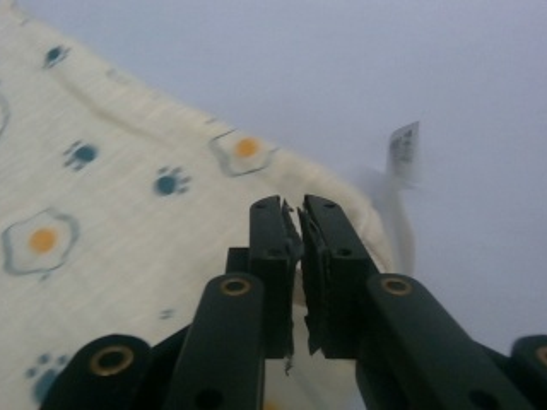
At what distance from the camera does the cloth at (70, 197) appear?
Roughly 0.160 m from the viewpoint.
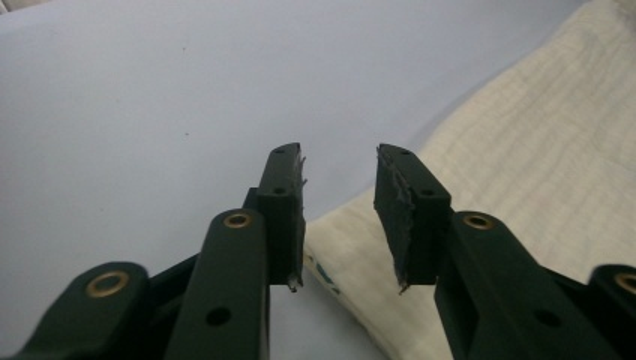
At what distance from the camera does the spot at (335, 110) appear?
Roughly 0.188 m from the viewpoint.
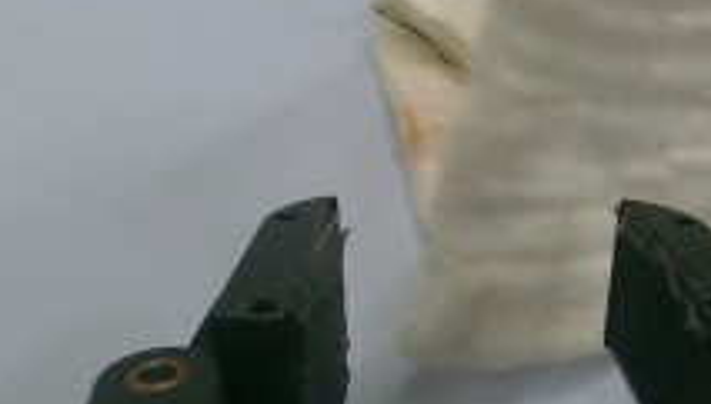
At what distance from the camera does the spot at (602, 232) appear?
Roughly 0.126 m from the viewpoint.
